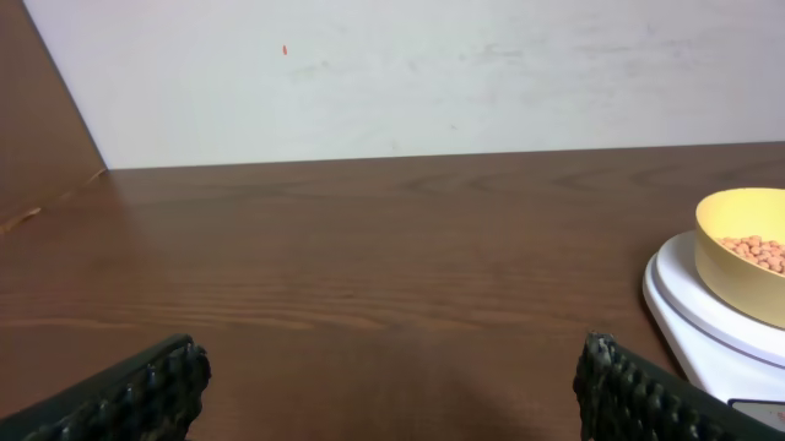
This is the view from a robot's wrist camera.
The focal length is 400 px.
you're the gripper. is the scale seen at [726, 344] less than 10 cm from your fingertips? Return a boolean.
false
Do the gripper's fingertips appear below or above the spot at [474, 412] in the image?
above
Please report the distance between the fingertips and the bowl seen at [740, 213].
33.6 cm
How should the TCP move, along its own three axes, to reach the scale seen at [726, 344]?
21.2 cm right, 10.9 cm down, 12.1 cm forward
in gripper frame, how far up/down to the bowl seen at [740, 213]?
5.5 cm down
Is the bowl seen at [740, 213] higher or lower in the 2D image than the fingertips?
higher
